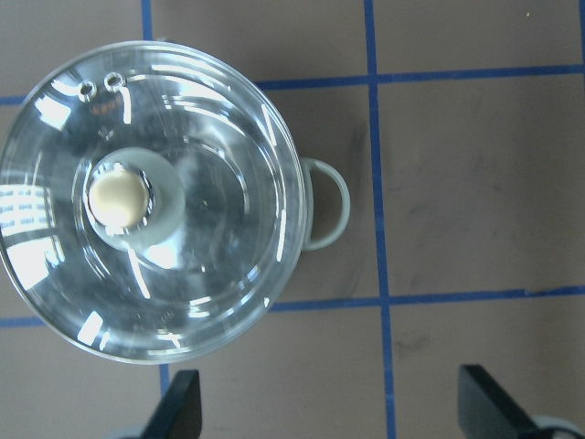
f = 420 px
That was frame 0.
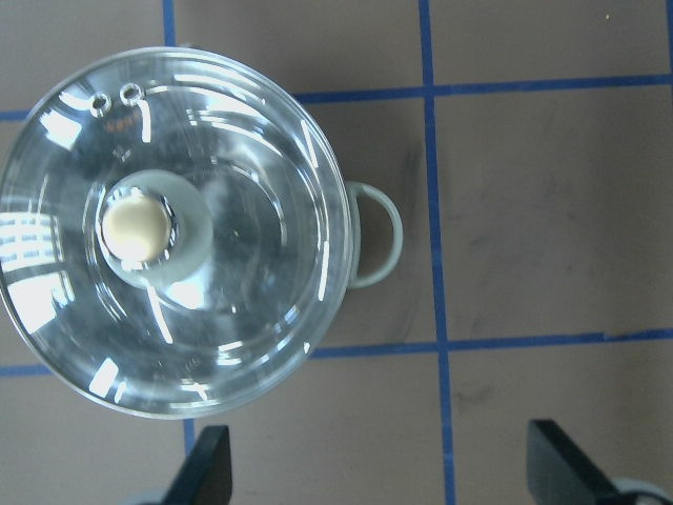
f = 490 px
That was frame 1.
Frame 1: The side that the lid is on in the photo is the left.
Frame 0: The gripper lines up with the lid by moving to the left.
